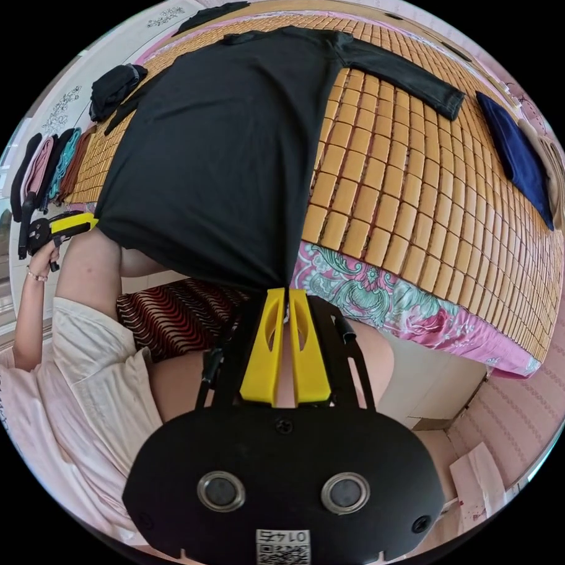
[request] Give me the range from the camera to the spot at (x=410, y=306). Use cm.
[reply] Approximately 20.5 cm.
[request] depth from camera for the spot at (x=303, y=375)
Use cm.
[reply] 6.3 cm from the camera.
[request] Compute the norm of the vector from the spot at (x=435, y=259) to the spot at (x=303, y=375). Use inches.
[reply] approx 9.7 in
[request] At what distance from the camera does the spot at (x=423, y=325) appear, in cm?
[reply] The spot at (x=423, y=325) sits about 21.0 cm away.
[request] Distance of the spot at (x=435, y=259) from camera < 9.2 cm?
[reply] nope
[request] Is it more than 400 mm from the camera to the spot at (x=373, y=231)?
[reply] nope
